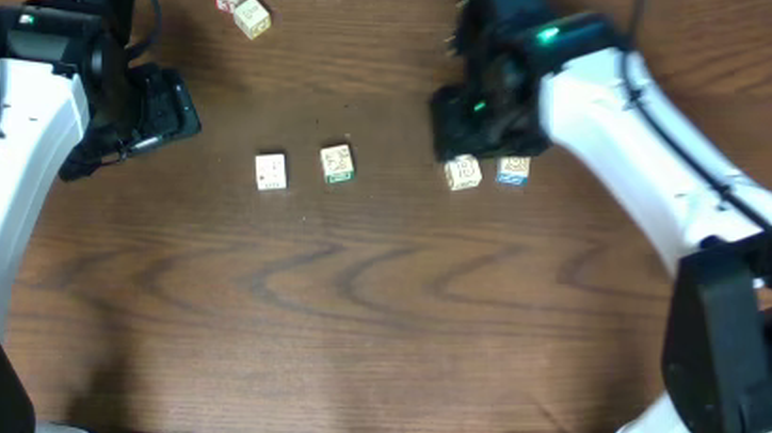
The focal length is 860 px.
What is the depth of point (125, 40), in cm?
65.9
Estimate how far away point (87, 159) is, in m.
0.72
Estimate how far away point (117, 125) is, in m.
0.68
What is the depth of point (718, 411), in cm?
46.5
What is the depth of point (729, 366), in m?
0.45
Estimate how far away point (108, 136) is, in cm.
68.9
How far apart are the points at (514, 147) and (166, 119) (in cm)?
31.4
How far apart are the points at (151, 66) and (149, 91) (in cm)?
2.2
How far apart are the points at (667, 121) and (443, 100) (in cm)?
26.8
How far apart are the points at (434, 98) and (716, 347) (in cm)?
39.9
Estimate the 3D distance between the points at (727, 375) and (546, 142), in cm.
35.9
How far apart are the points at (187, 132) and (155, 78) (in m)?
0.05
